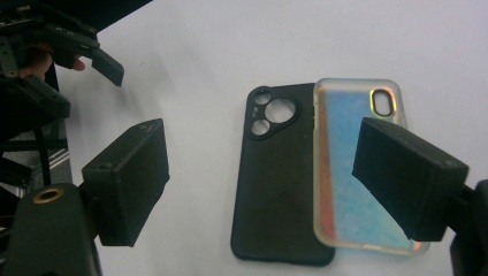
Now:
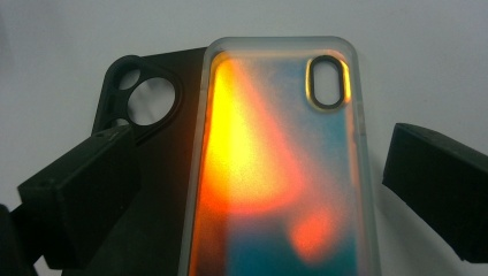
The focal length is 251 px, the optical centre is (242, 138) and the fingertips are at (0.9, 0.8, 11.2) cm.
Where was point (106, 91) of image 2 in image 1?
[250, 105]
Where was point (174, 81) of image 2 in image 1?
[293, 100]
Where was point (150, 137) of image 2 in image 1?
[282, 129]
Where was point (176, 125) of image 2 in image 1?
[297, 123]
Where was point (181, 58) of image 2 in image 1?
[297, 88]
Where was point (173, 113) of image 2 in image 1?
[295, 116]
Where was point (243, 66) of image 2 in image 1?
[333, 93]
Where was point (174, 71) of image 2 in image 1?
[293, 95]
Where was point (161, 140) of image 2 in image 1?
[289, 131]
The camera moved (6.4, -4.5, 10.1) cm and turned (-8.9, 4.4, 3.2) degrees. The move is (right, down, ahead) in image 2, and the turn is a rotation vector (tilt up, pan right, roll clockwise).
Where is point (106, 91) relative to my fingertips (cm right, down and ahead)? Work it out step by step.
Match in image 1: (250, 105)
Lens distortion: small
Without the rotation = (250, 105) rotated by (8.9, -4.4, -3.2) degrees = (228, 64)
Disparity in x = 228 − 106 = 122 px
Pixels from centre = 228 − 242 = -14 px
Depth = (focal length × move right − pixels from centre × move ahead) ÷ disparity = (251 × 6.4 − (-14) × 10.1) ÷ 122 = (1606.4 − (-141.4)) ÷ 122 = 1747.8 ÷ 122 = 14.3 cm
Right of the camera ≈ -7.9 cm
Down from the camera ≈ -2.7 cm
Offset = (right, down, depth) − fingertips = (-7.9, -2.7, 14.3) − (0.9, 0.8, 11.2) = (-8.8, -3.5, 3.1) cm
Between the fingers? no
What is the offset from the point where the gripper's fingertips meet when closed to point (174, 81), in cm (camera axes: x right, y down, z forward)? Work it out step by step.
Match in image 1: (293, 100)
Lens distortion: small
Without the rotation = (293, 100) rotated by (8.9, -4.4, -3.2) degrees = (271, 57)
Disparity in x = 271 − 174 = 97 px
Pixels from centre = 271 − 242 = 29 px
Depth = (focal length × move right − pixels from centre × move ahead) ÷ disparity = (251 × 6.4 − 29 × 10.1) ÷ 97 = (1606.4 − 292.9) ÷ 97 = 1313.5 ÷ 97 = 13.5 cm
Right of the camera = (x − centre x) × depth ÷ focal length = (174 − 242) × 13.5 ÷ 251 = -3.7 cm
Down from the camera = (y − centre y) × depth ÷ focal length = (81 − 138) × 13.5 ÷ 251 = -3.1 cm
Offset = (right, down, depth) − fingertips = (-3.7, -3.1, 13.5) − (0.9, 0.8, 11.2) = (-4.6, -3.9, 2.3) cm
Between the fingers? no
